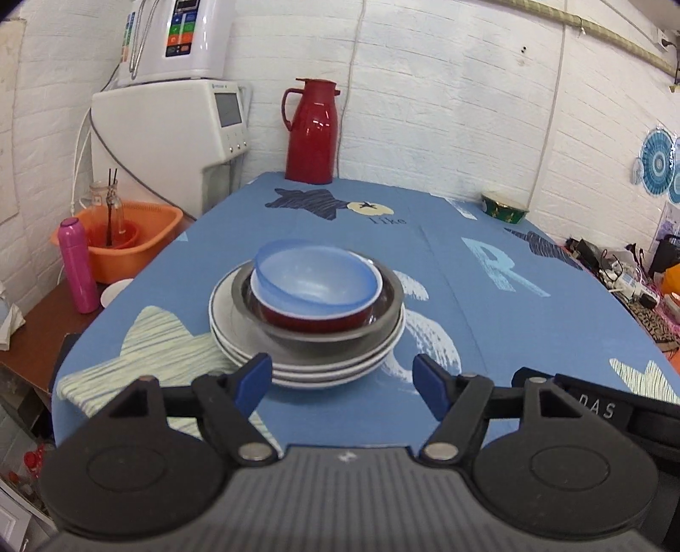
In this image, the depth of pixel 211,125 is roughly 0.647 m.
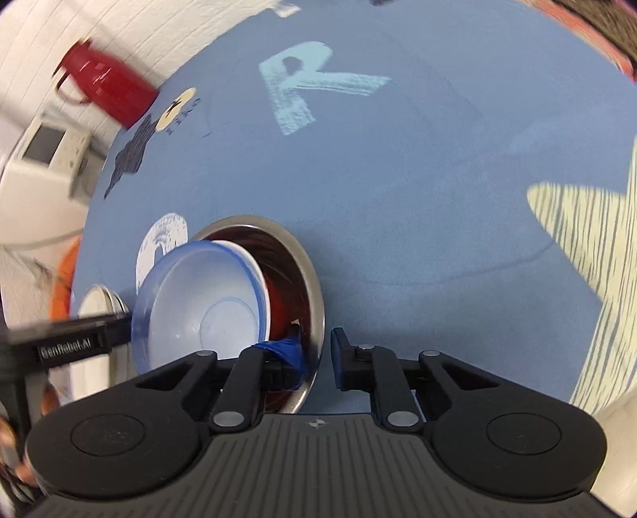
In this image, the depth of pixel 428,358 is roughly 0.086 m.
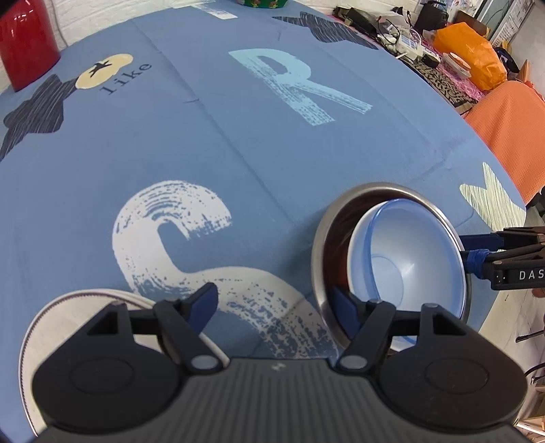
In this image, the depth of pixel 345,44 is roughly 0.414 m.
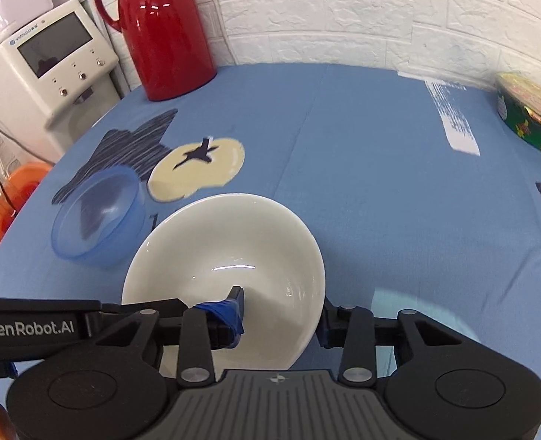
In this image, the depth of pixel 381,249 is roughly 0.189 m.
